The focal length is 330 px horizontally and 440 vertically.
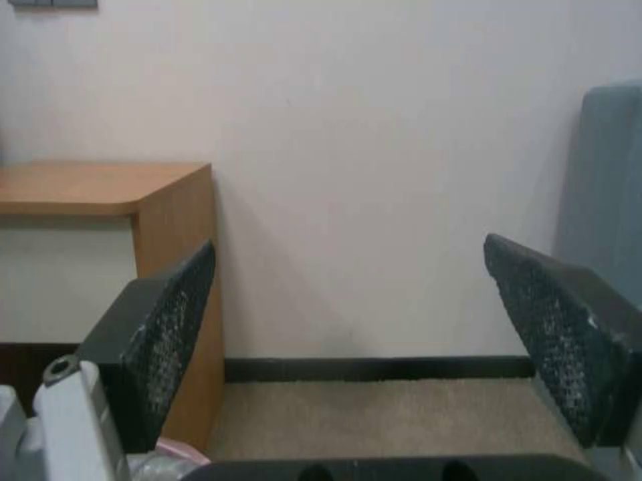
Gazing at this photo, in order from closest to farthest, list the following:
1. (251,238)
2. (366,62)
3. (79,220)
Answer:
(79,220) < (366,62) < (251,238)

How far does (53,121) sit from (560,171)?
3.798 ft

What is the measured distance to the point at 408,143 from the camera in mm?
721

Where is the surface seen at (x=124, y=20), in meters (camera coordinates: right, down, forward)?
(-0.410, -0.341, 0.661)

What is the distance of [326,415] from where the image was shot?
2.623 feet

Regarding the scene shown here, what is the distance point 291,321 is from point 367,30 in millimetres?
549

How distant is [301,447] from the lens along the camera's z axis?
2.365 ft

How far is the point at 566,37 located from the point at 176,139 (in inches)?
32.99

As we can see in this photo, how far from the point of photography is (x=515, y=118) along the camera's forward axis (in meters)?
0.70

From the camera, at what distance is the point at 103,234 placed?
0.44m

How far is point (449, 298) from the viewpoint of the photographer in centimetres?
84.3

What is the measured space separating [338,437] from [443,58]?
0.67 m

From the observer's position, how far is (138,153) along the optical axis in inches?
28.79

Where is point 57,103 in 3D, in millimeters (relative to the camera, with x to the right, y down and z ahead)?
(-579, -225, 700)

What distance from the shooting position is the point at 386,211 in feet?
2.54

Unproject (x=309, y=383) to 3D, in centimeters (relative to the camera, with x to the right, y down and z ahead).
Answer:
(-3.7, 29.4, 88.4)

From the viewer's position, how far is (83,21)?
0.66m

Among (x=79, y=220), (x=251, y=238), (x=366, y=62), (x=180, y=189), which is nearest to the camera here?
(x=79, y=220)

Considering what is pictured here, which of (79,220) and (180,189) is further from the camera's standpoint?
(180,189)

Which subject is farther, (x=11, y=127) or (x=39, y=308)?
(x=11, y=127)

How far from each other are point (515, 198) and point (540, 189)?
0.07 meters

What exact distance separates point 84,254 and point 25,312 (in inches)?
4.79

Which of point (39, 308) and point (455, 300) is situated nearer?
point (39, 308)
